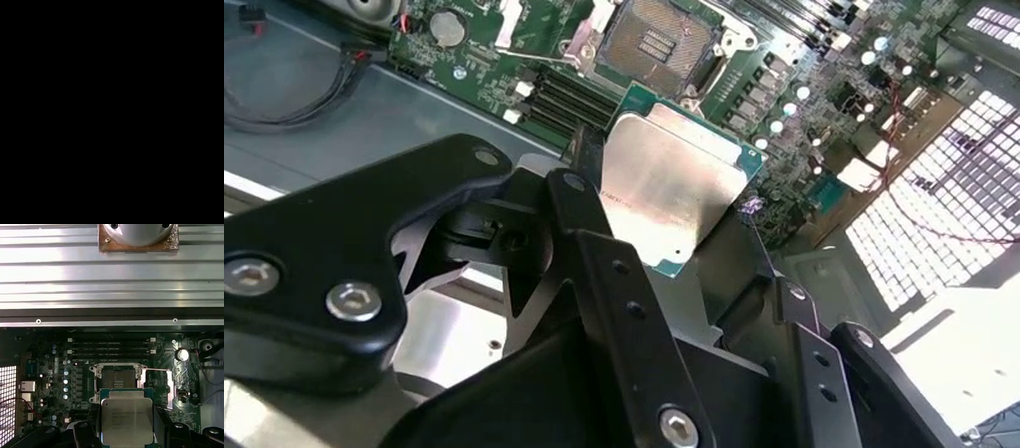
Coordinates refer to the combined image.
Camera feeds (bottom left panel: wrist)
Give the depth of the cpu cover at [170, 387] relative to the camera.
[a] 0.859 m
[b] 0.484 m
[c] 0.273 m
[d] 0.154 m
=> [c] 0.273 m
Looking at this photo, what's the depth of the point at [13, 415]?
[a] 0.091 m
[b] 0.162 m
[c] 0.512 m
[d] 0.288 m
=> [d] 0.288 m
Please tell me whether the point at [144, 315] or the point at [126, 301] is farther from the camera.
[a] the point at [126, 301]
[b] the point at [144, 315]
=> [a] the point at [126, 301]
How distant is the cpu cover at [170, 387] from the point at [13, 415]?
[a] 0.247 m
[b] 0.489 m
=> [a] 0.247 m
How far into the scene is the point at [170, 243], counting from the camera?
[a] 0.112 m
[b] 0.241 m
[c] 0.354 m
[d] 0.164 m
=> [c] 0.354 m
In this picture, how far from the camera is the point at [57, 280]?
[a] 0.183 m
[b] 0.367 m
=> [b] 0.367 m
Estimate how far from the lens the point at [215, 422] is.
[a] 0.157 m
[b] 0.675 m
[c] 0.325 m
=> [c] 0.325 m
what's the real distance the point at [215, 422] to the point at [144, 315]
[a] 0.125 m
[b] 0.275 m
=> [b] 0.275 m
